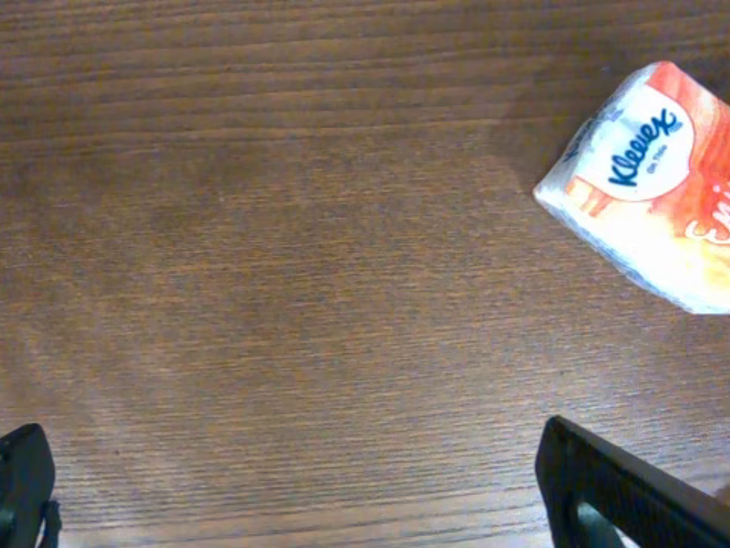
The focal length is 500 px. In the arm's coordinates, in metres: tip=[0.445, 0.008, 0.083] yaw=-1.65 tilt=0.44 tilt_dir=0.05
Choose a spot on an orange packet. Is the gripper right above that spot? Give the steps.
Orange packet: at (663, 183)
Spot straight below the gripper: (310, 359)
Gap right in the image ~ 0.108 m
Gap up in the image ~ 0.062 m
Image right, in the arm's axes = (cos(yaw), sin(yaw)) = (cos(-1.65), sin(-1.65)) = (-0.079, -0.997)
Image up, in the arm's axes = (-sin(yaw), cos(yaw)) = (0.997, -0.079)
Move = gap right * image right + gap up * image up = 0.108 * (-0.079, -0.997) + 0.062 * (0.997, -0.079) = (0.053, -0.113) m
Target = tip + move = (0.445, 0.008) + (0.053, -0.113) = (0.498, -0.105) m
Length of the move = sqrt(0.053**2 + (-0.113)**2) = 0.125 m
Lined up (within 0.02 m)? 0.125 >= 0.02, so no
